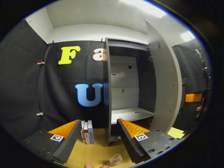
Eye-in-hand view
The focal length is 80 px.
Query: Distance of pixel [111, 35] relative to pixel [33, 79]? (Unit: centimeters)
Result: 138.5 centimeters
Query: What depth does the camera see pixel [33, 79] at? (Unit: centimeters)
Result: 48.3 centimeters
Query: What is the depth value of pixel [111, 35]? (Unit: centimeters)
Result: 105.5 centimeters
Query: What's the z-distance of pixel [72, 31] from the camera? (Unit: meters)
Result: 0.845 meters
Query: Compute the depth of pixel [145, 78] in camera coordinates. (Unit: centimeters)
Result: 67.2 centimeters
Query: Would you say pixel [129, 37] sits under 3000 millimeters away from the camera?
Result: Yes
